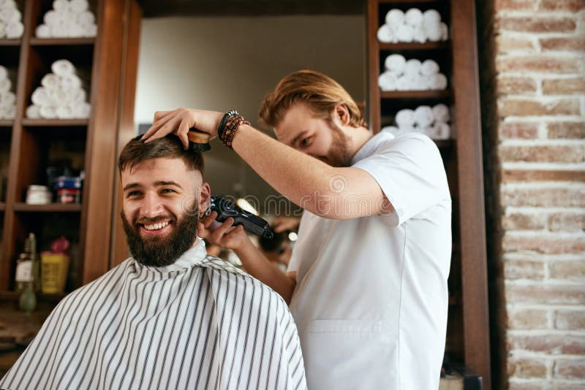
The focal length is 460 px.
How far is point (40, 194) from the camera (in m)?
2.47
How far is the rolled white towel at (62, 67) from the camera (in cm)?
255.1
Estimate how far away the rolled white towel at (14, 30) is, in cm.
254.5
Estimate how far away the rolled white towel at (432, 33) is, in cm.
236.5
